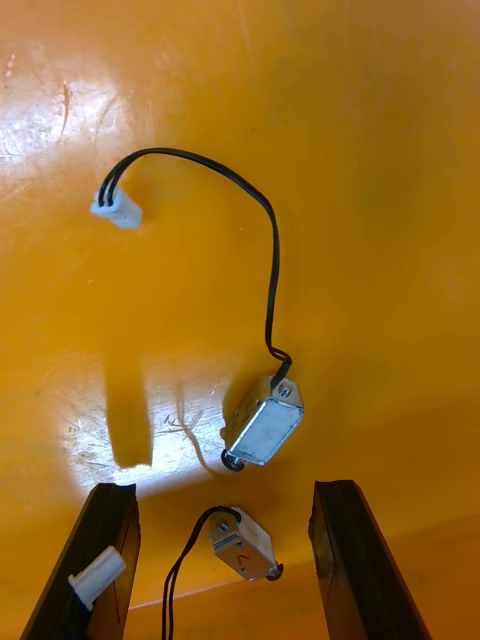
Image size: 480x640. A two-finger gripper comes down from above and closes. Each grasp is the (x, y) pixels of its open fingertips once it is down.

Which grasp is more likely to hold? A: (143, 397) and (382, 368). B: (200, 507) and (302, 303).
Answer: A

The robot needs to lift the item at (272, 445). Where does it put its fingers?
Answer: [[195, 399], [311, 442]]

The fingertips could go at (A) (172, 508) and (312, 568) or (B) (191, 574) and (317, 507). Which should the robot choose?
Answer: B

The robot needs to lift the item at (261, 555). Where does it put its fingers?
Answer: [[205, 562], [294, 514]]

